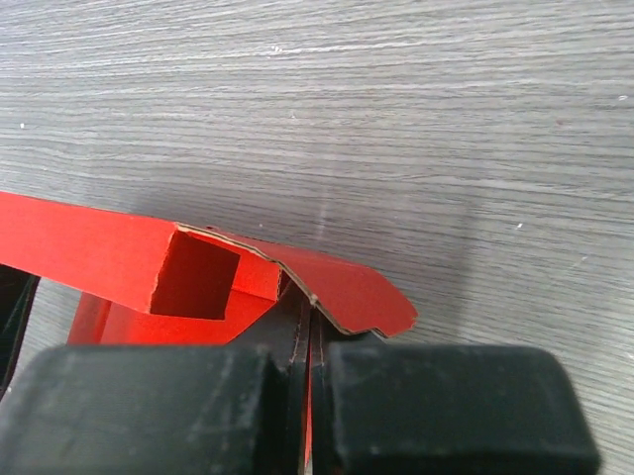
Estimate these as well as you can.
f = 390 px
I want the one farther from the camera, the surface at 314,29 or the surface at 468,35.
the surface at 314,29

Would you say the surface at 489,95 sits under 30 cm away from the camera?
yes

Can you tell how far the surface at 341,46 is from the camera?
about 16.2 cm

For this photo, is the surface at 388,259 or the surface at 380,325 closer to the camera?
the surface at 380,325

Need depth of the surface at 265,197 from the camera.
about 17.7 cm

